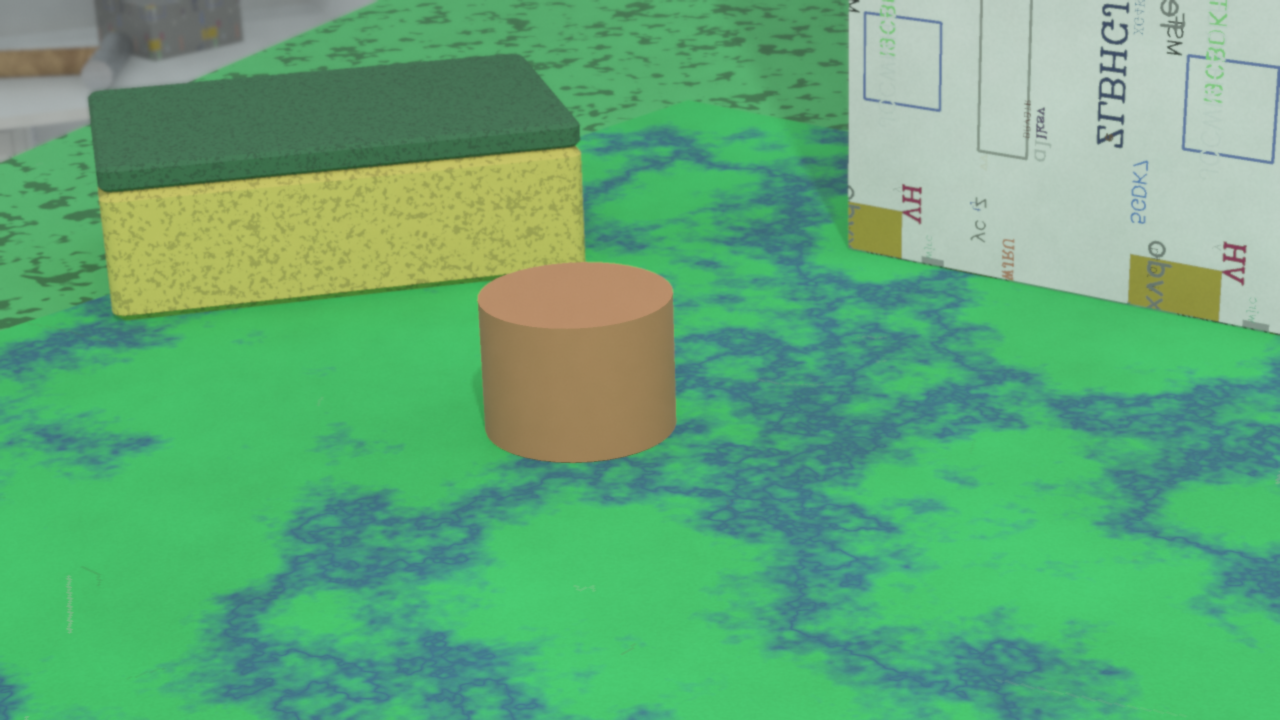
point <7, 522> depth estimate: 17.4 inches
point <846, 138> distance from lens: 26.1 inches
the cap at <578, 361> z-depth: 17.8 inches
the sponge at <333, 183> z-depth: 21.3 inches
